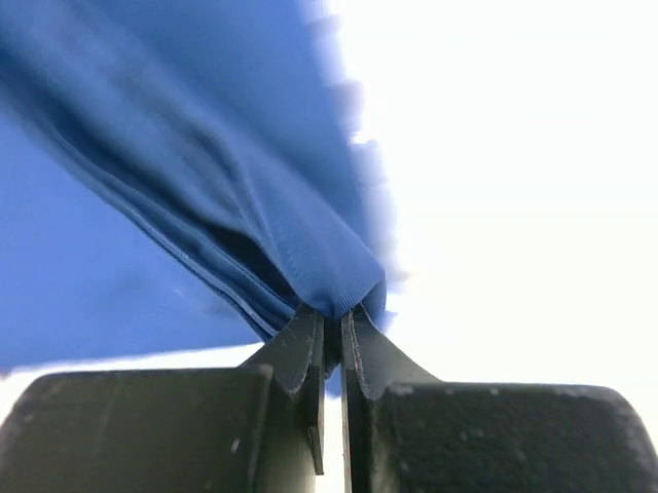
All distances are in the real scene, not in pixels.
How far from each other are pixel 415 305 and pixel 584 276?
0.11 metres

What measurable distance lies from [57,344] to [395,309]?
23.6 cm

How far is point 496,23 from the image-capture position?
222 mm

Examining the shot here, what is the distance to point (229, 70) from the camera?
0.19m

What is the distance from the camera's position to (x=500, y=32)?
0.22m

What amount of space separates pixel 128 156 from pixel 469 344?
229 millimetres

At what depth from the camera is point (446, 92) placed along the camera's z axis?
0.23 m

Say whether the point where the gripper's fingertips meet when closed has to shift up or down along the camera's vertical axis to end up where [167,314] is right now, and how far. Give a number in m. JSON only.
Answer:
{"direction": "down", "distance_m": 0.021}

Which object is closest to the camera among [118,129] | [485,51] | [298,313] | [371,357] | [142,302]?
[371,357]

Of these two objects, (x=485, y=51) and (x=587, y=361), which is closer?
(x=485, y=51)

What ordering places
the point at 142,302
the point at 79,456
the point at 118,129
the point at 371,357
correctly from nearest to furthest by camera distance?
the point at 79,456, the point at 371,357, the point at 118,129, the point at 142,302

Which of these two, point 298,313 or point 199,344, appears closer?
point 298,313

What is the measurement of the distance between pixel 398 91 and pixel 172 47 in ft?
0.40

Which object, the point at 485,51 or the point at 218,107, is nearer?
the point at 218,107

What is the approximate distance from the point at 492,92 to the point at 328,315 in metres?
0.18

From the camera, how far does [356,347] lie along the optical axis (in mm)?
92

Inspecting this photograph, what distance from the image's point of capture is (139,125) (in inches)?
7.38

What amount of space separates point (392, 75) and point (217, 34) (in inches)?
3.89

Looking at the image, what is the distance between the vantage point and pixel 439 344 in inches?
10.57

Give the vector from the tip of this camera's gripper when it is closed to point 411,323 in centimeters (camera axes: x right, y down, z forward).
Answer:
(5.0, 2.8, 11.7)

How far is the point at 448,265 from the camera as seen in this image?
25.6 cm

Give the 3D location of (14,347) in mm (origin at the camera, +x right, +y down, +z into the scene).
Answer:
(-231, 68, 286)

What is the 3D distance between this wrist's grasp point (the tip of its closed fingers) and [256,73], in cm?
11.8

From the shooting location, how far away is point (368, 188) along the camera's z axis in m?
0.24

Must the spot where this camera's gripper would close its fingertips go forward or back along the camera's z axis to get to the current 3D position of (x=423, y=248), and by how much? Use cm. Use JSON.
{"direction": "forward", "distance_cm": 10.5}

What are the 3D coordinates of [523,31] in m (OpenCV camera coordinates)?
(0.103, -0.123, 0.222)

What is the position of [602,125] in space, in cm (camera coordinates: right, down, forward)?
(15.3, -7.3, 23.0)
